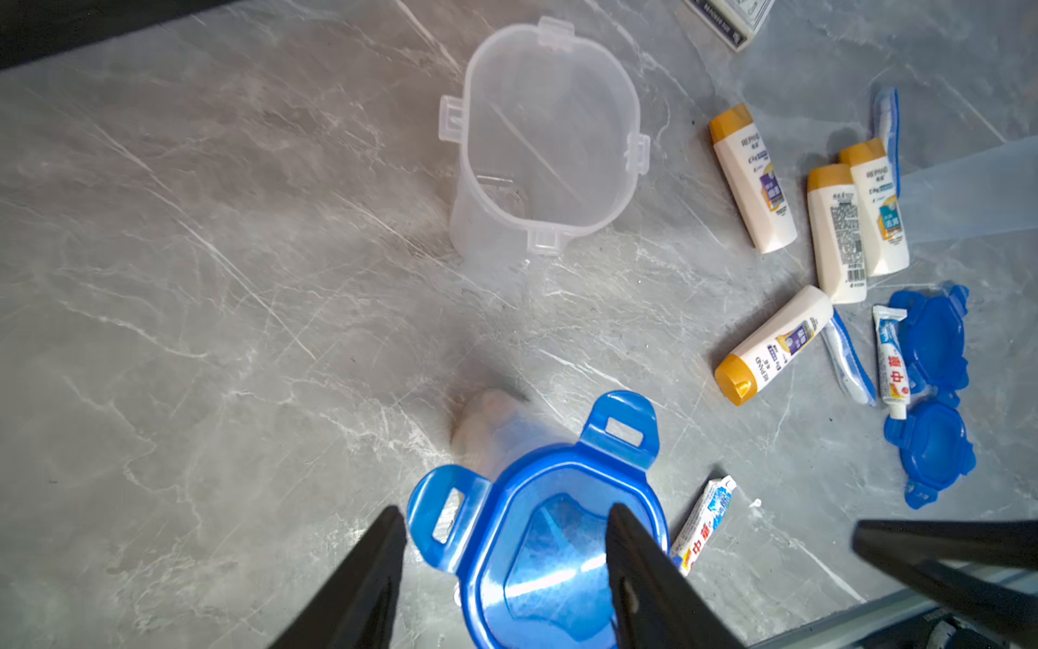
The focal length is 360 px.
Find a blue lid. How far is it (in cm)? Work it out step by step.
Location: (931, 332)
Edges: (929, 297), (931, 385)
Apparent size = √((931 - 929)² + (385 - 297)²) = 88 px
Physical size ≈ 8.5 cm
Depth = focal length × physical size / apparent size = 360 × 8.5 / 88 = 34.8 cm
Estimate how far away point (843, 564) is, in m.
0.362
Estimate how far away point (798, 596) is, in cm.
35.0
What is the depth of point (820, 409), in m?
0.355
